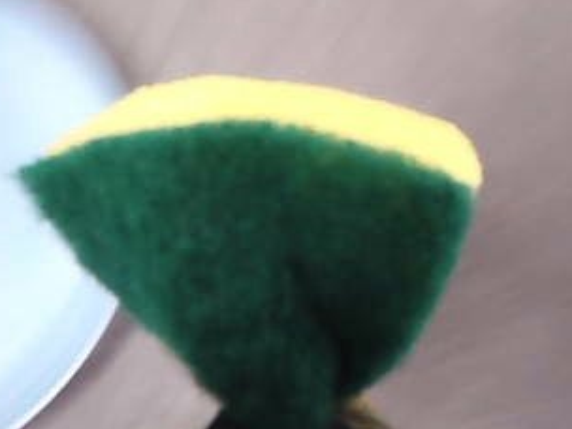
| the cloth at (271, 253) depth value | 0.102 meters |
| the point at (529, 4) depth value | 0.365 meters |
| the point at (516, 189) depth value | 0.335 meters |
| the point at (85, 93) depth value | 0.319 meters |
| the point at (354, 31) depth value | 0.357 meters |
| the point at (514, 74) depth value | 0.353 meters |
